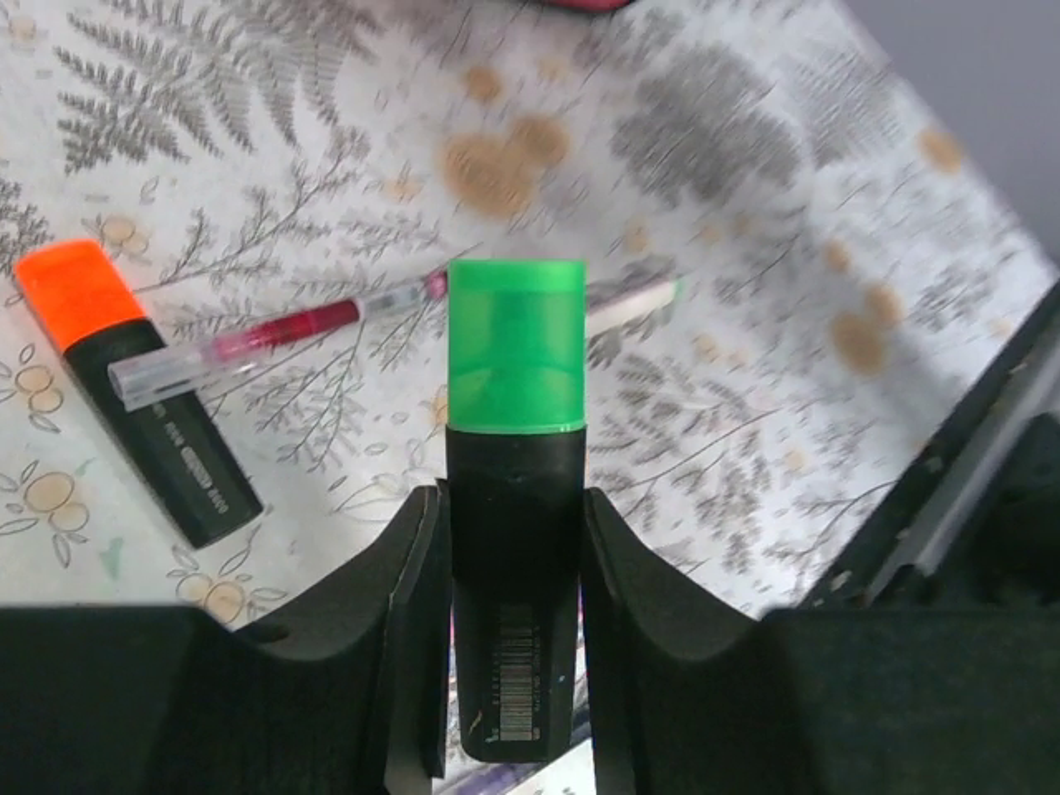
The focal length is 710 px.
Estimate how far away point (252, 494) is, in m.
0.22
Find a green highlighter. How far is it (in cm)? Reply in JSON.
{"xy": [515, 426], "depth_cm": 13.2}
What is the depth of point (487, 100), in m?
0.34
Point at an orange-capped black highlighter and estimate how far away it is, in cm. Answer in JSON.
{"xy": [101, 330], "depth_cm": 21.8}
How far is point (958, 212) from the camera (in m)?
0.48
